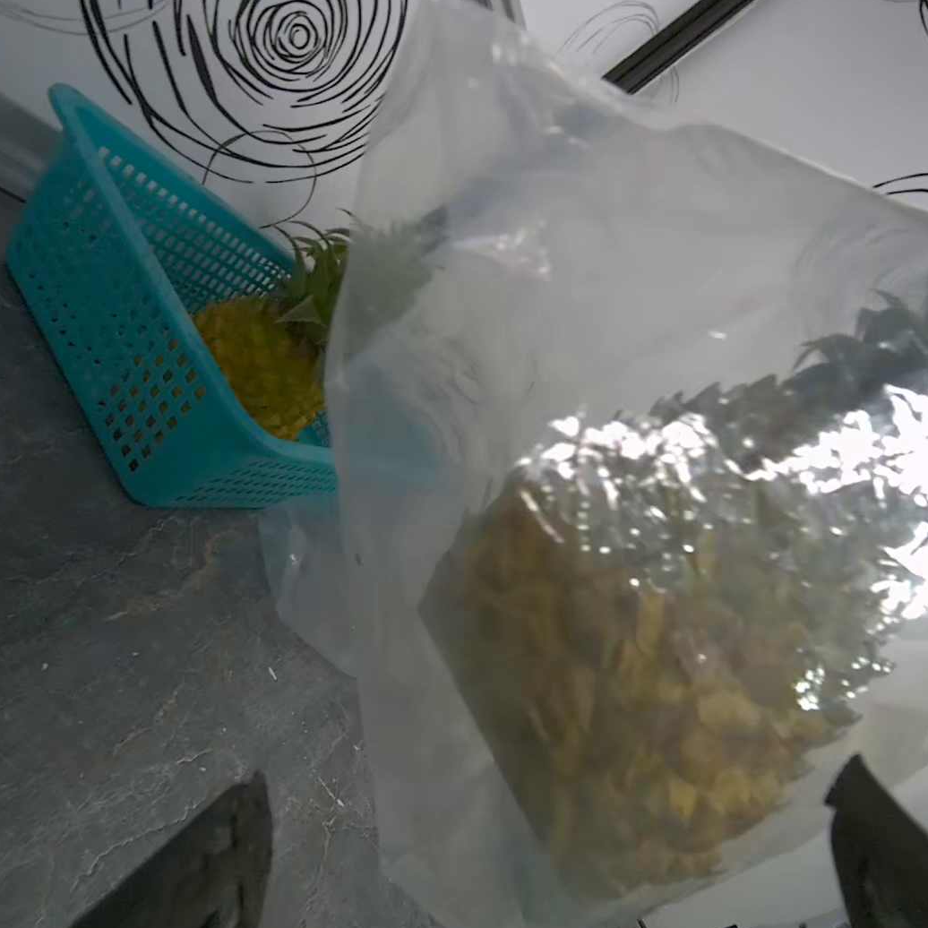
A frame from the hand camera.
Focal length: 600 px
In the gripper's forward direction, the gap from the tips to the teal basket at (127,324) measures 29.0cm.
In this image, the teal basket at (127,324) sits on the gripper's left.
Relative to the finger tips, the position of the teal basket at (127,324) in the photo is higher.
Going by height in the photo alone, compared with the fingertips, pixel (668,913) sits lower.
